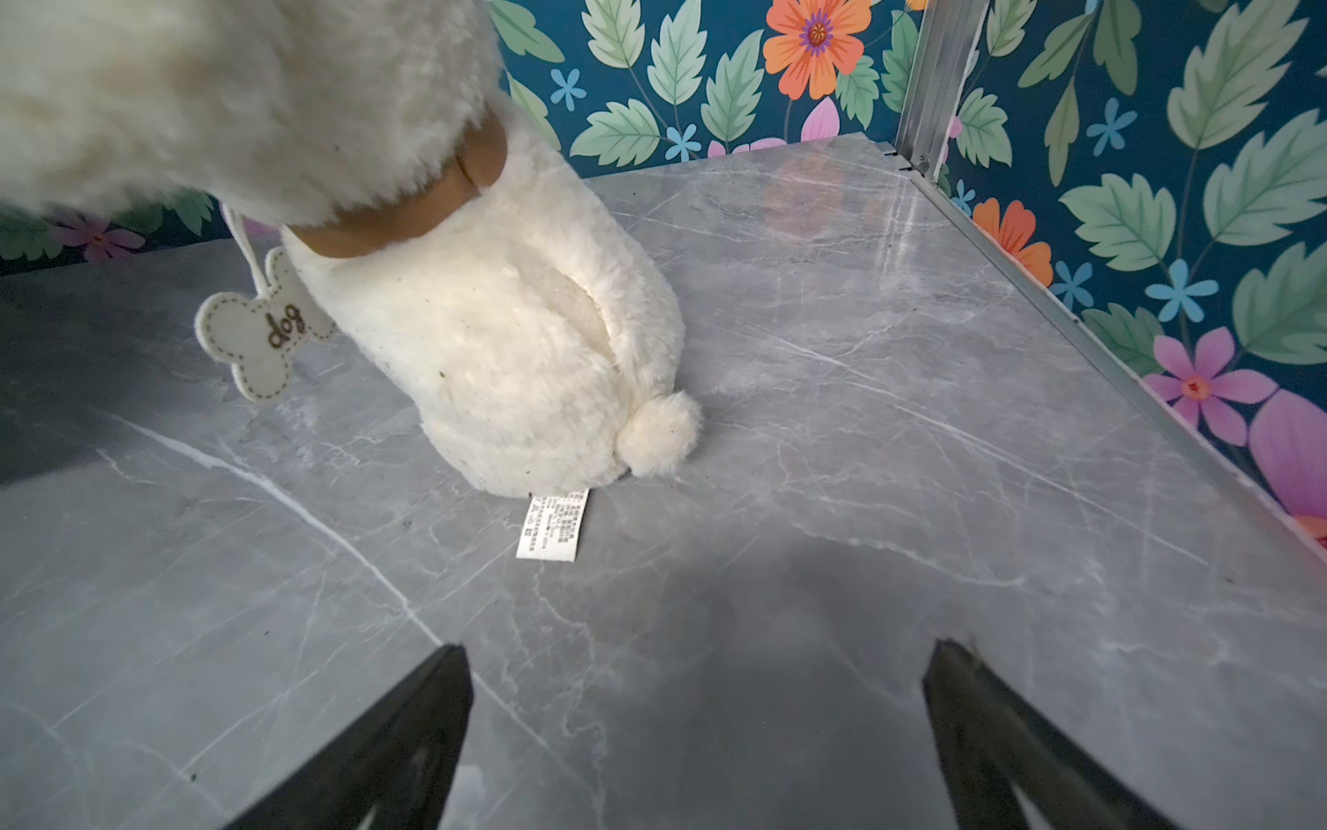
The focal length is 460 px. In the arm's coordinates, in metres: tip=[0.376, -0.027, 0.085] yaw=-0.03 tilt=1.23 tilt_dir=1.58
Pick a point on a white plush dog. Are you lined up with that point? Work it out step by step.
White plush dog: at (467, 324)
Spot straight below the gripper: (701, 748)
Error right in the image ≈ -0.065 m
Error up in the image ≈ 0.085 m
Image right, in the arm's axes = (cos(yaw), sin(yaw)) = (cos(-0.03), sin(-0.03)) = (1.000, -0.030)
Image up, in the arm's axes = (-sin(yaw), cos(yaw)) = (0.030, 1.000)
Move = error right × image right + error up × image up = -0.065 × (1.000, -0.030) + 0.085 × (0.030, 1.000) = (-0.062, 0.087) m
Target = tip + move = (0.376, -0.027) + (-0.062, 0.087) = (0.314, 0.060) m
Distance to move = √((-0.062)² + 0.087²) = 0.107 m
Lined up (within 0.02 m)? 0.107 ≥ 0.02, so no
